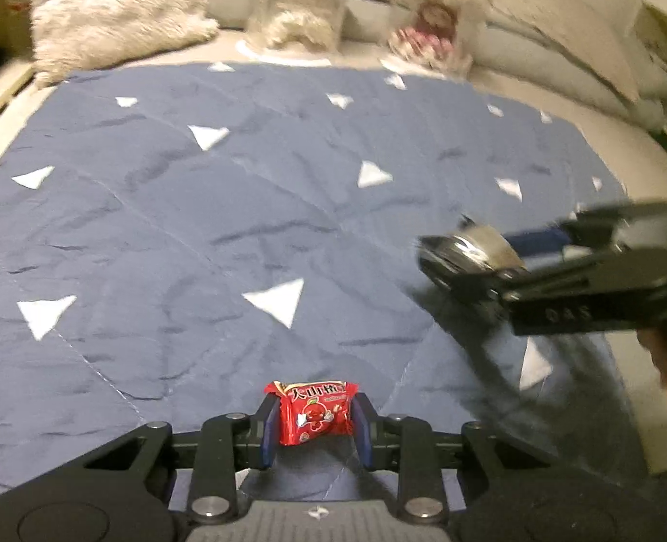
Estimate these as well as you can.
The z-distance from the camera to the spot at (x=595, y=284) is 125 mm.
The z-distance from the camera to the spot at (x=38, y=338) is 159 mm.
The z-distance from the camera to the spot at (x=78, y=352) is 163 mm.
